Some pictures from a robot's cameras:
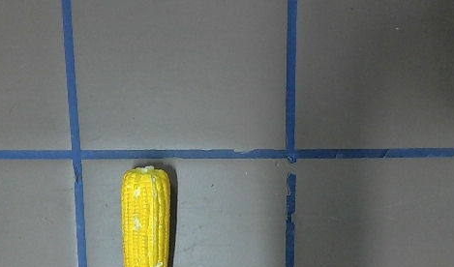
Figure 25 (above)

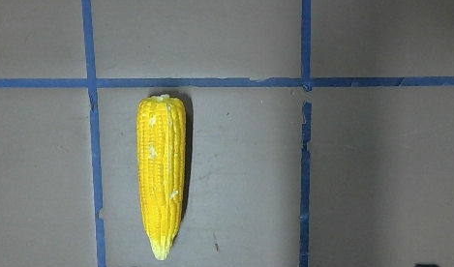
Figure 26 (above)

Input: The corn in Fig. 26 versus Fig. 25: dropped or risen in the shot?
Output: risen
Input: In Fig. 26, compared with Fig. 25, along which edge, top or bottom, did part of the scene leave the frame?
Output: top
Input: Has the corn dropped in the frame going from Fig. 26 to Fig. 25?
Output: yes
